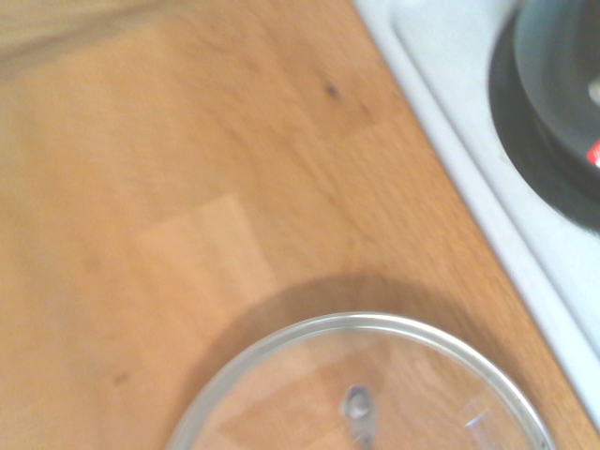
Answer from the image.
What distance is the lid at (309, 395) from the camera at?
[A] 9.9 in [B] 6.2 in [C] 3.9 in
[A] 9.9 in
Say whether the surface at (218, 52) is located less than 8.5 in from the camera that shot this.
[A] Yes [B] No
[B] No
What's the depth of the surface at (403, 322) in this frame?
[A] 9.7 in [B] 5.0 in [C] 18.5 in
[A] 9.7 in
